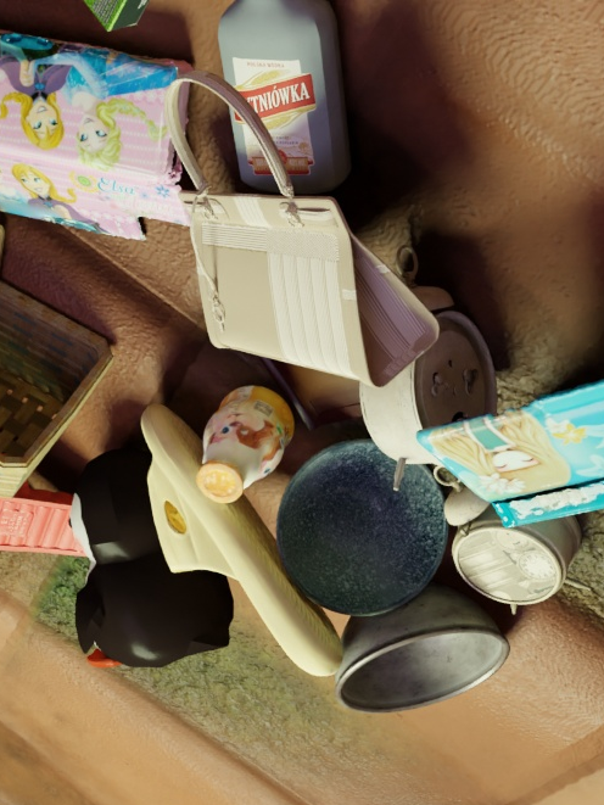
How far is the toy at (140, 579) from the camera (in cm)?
97.2
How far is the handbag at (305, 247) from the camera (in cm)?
69.9
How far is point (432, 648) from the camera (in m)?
0.88
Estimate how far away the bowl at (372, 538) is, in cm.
88.0
